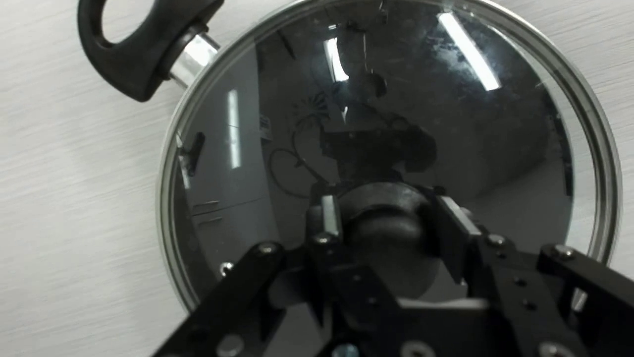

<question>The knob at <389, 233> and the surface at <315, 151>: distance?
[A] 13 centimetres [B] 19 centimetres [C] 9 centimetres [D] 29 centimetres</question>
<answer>[C]</answer>
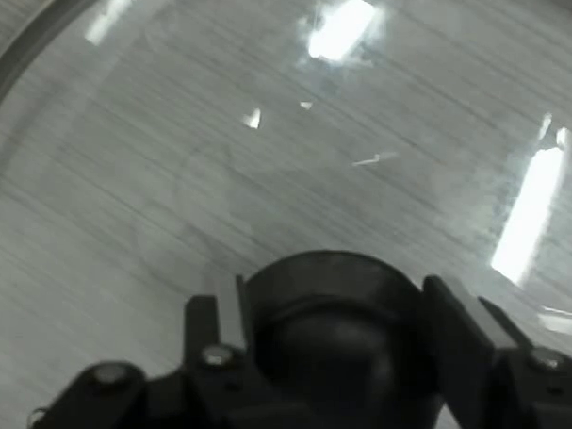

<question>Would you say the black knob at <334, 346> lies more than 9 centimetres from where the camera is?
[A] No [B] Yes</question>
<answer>[B]</answer>
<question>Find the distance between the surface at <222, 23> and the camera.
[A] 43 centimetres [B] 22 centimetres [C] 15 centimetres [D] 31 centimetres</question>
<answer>[B]</answer>
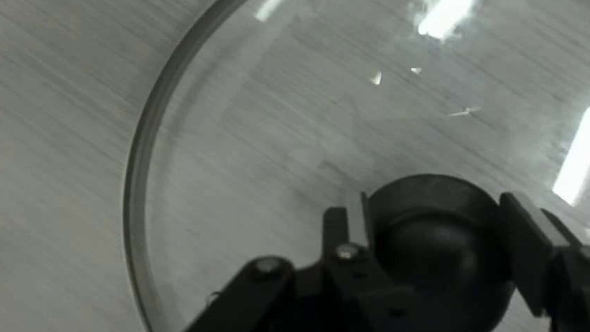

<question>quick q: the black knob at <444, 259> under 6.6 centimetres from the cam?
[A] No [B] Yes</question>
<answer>[A]</answer>
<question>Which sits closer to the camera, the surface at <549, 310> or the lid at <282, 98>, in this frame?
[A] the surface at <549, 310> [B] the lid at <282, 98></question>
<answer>[A]</answer>
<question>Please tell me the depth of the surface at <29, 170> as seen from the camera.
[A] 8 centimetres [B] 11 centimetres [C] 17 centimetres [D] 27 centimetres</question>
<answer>[D]</answer>
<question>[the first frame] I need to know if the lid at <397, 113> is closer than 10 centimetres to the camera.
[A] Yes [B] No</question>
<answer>[B]</answer>
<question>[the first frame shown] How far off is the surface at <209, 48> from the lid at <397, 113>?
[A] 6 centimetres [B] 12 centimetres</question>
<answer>[B]</answer>
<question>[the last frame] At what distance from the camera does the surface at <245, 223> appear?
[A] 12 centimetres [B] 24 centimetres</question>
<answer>[B]</answer>
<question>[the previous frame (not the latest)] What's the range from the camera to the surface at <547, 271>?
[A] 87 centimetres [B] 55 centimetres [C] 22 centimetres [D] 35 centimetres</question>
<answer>[C]</answer>
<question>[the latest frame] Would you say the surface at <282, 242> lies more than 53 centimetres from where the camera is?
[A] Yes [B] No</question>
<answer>[B]</answer>
